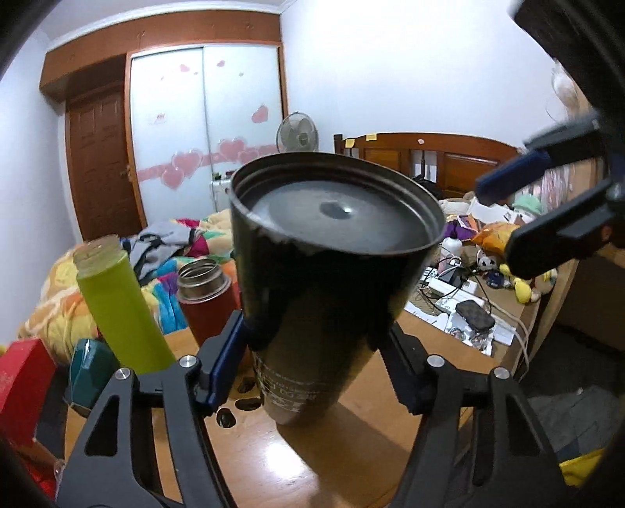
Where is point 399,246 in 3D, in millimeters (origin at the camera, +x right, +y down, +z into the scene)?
(28, -2, 74)

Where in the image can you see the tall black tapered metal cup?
(324, 297)

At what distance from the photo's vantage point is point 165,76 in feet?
4.51

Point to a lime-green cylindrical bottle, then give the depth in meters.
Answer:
(117, 309), 0.155 meters

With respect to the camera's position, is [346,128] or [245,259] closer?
[245,259]

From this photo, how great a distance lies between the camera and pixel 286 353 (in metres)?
0.08

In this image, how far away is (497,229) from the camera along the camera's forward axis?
603 millimetres

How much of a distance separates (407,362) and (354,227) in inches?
2.06

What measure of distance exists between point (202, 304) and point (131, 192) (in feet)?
8.57

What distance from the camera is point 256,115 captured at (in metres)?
1.99

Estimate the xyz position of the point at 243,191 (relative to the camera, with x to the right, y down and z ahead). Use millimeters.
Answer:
(-25, -22, 82)

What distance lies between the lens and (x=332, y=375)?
9.0 centimetres

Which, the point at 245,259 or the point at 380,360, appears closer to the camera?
the point at 245,259

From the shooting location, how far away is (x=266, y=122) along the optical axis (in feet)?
6.80

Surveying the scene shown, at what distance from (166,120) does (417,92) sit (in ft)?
6.35

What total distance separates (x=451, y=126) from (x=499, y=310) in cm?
94.0

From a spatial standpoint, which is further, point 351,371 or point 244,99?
point 244,99

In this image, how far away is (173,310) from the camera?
460 millimetres

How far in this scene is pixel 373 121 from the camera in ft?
4.49
